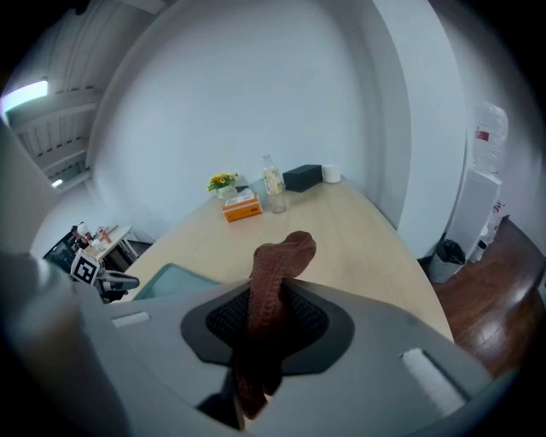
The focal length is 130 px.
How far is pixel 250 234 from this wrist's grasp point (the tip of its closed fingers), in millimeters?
329

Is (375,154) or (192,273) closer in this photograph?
(192,273)

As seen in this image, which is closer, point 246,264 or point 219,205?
point 246,264

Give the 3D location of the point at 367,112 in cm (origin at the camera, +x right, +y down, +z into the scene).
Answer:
(57.7, -63.0, 54.5)

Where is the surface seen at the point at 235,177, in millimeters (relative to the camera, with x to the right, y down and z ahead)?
(-280, -286, 913)

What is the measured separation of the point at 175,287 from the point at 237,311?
351mm

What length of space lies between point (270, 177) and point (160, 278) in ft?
1.644

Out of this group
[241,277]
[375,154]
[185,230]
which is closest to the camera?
[241,277]

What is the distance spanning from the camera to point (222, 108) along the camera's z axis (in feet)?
2.246

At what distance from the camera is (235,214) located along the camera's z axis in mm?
521

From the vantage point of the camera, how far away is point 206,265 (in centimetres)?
33.9

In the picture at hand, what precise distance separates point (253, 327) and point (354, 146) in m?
0.955

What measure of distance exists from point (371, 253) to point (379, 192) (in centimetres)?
80.9

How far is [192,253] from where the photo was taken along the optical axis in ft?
1.297

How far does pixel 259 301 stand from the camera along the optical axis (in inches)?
2.98

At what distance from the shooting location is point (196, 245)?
0.436 metres

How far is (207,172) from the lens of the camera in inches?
37.57

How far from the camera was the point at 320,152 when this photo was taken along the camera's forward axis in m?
0.740

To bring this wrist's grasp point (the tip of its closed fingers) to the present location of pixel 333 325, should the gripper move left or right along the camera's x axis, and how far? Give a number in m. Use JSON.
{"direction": "right", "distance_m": 0.033}

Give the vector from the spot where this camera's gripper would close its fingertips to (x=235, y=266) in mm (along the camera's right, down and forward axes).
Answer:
(-91, 82, 209)

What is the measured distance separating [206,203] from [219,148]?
42.0 cm

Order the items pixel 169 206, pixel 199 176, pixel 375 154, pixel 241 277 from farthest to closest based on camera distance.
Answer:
pixel 169 206, pixel 199 176, pixel 375 154, pixel 241 277

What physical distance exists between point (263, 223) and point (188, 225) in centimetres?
43.3

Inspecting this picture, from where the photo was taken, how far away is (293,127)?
2.280 feet

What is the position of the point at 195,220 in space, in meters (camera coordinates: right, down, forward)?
(-0.426, 0.029, 0.648)

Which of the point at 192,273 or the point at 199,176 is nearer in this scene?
the point at 192,273

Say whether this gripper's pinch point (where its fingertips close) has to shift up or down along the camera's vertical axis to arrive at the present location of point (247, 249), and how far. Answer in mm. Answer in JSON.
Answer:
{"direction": "down", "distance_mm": 48}
